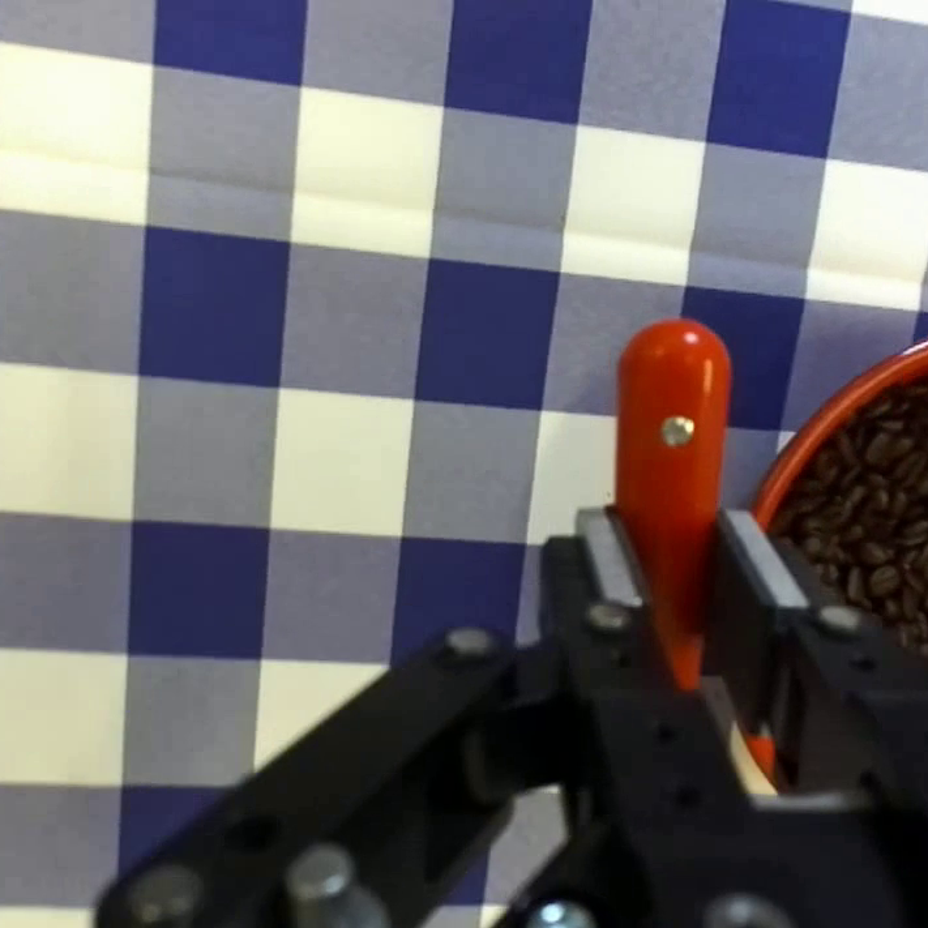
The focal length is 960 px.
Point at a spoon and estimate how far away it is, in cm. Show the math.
Location: (671, 471)
Endpoints: (613, 502), (718, 505)
Apparent size = sqrt((718 - 613)^2 + (505 - 502)^2) = 105 px
True size ≈ 1.7 cm
Depth = focal length * true size / apparent size = 960 * 1.7 / 105 = 15.5 cm
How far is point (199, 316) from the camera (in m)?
0.282
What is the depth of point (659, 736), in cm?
9.7
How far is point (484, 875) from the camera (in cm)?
33.1
